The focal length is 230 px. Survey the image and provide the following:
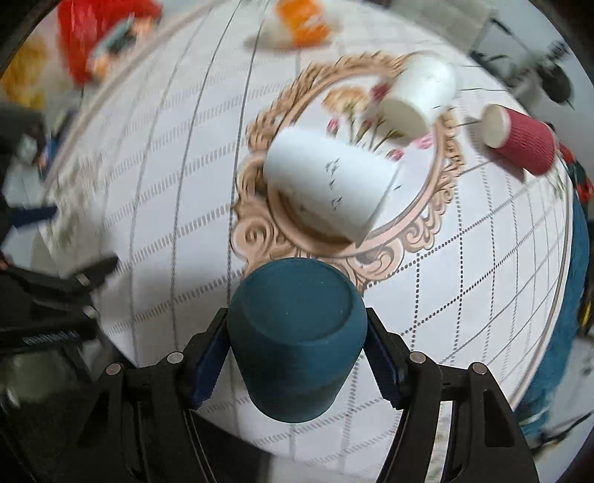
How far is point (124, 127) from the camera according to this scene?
0.680 feet

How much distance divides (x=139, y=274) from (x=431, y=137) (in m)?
0.345

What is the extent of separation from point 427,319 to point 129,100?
46.7 centimetres

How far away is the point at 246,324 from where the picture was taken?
8.1 centimetres

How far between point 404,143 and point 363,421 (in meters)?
0.289

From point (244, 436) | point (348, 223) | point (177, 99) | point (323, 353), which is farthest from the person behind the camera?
point (177, 99)

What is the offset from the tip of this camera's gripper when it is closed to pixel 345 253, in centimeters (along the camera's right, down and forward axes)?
(4.2, -3.5, 6.3)

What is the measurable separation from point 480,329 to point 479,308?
0.085 feet

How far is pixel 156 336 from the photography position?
0.189 meters

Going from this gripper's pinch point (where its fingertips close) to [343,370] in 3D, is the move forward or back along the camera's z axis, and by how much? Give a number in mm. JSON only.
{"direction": "back", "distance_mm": 47}

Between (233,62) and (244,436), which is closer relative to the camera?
(244,436)

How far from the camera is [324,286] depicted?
98mm

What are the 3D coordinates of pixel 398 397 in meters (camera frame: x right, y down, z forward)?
(0.036, 0.050, 0.061)

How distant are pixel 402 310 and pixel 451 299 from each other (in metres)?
0.059

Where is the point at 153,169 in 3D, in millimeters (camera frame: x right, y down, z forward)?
(-153, -89, 201)

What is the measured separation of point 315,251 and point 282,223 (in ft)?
0.120

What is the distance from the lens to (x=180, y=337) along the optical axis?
0.188m

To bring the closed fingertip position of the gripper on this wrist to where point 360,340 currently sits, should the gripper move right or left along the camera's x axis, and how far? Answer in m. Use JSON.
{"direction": "right", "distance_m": 0.026}

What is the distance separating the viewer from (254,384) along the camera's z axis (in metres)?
0.092

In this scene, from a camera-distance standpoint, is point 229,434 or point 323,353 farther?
point 229,434

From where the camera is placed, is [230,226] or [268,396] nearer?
[268,396]

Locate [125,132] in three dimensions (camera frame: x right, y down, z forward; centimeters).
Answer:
(-22.0, -15.6, 20.6)

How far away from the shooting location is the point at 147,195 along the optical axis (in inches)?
7.84

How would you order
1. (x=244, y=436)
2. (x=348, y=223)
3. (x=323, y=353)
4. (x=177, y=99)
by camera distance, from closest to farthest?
(x=323, y=353), (x=348, y=223), (x=244, y=436), (x=177, y=99)

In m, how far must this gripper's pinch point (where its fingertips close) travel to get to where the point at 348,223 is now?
0.073

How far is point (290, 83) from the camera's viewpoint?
0.673 ft

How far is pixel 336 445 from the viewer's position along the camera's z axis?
0.177 m
